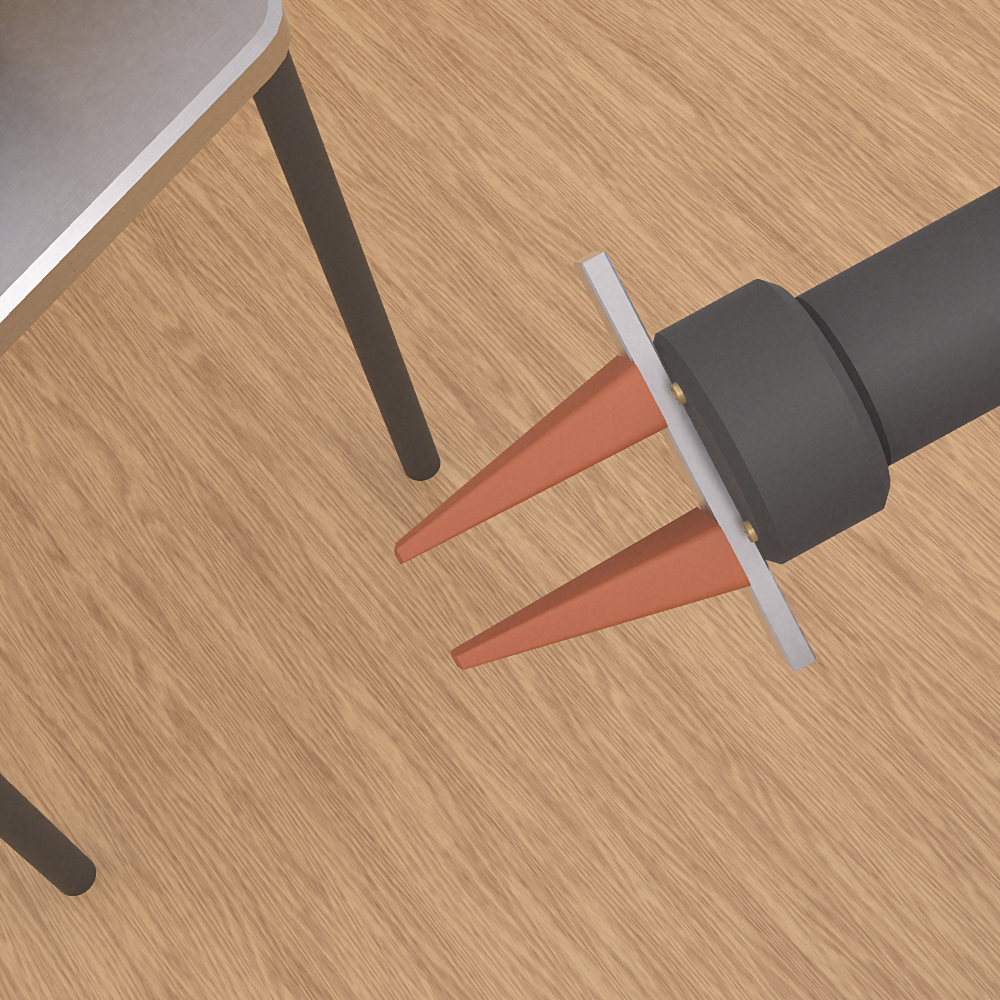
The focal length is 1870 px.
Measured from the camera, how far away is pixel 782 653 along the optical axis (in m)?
0.41

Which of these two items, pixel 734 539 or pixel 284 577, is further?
pixel 284 577

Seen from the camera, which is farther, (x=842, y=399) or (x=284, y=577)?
(x=284, y=577)

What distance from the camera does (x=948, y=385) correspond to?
0.39 metres

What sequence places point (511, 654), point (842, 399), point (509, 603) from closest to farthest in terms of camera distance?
1. point (842, 399)
2. point (511, 654)
3. point (509, 603)

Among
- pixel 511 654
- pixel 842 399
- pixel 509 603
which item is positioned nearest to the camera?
pixel 842 399

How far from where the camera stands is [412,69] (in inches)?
62.19

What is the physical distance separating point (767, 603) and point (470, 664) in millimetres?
66

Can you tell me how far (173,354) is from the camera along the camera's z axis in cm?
146.8

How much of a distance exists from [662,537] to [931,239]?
0.09 meters

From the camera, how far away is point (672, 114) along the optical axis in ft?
4.94

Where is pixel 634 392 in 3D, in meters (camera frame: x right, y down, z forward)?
(0.028, -0.023, 0.394)

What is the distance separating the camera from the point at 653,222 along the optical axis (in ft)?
4.77

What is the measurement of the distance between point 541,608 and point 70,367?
3.712ft

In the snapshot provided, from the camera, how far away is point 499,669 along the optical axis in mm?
1282

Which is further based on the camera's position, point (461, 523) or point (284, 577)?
point (284, 577)

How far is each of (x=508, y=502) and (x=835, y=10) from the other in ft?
4.05

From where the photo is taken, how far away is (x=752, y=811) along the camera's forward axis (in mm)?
1201

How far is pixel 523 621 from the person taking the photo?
0.41 m

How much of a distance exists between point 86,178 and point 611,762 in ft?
1.73

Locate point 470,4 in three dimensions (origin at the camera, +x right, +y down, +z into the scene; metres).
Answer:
(-0.025, -0.427, 1.607)

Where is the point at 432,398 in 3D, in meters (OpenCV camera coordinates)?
(-0.051, -0.076, 1.405)

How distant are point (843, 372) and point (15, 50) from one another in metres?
0.73
